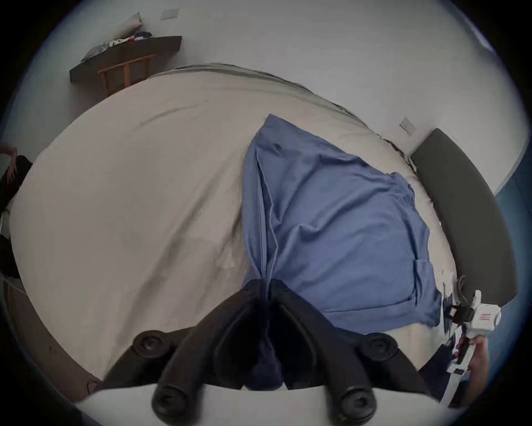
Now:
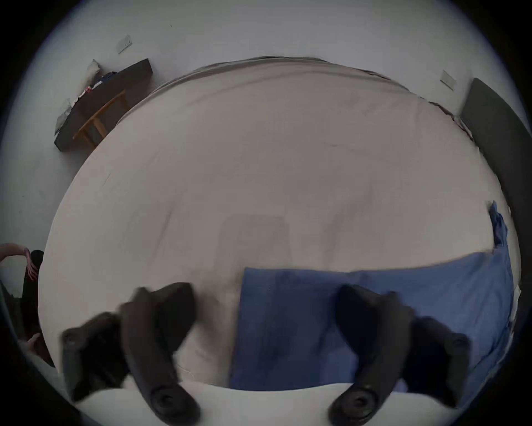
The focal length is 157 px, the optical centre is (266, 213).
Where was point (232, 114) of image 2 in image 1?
[239, 102]
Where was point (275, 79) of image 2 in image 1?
[266, 92]
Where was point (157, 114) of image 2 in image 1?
[188, 84]
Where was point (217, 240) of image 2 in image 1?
[230, 132]
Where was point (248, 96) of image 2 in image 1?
[249, 96]
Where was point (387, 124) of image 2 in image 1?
[318, 129]
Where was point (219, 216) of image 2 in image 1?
[232, 128]
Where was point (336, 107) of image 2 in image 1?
[292, 114]
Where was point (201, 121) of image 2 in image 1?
[223, 99]
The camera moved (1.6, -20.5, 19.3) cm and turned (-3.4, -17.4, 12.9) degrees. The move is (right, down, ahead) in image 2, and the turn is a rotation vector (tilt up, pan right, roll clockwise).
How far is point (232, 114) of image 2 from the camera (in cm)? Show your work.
In image 1: (239, 102)
Lens distortion: too large to triangulate
Depth by eye ≈ 22.3 cm
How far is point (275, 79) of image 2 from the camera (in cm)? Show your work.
In image 1: (266, 92)
Lens distortion: too large to triangulate
Depth by eye ≈ 32.4 cm
